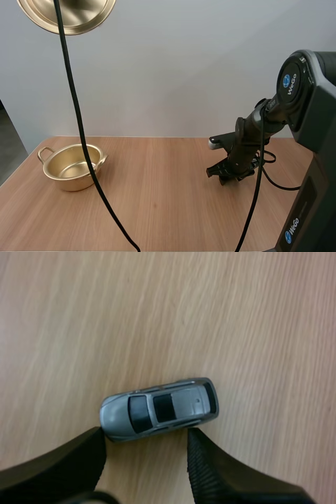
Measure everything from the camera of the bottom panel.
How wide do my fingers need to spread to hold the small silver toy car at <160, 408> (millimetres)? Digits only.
25
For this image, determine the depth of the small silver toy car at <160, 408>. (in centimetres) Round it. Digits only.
11
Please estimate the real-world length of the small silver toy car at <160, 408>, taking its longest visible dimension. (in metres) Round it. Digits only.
0.07
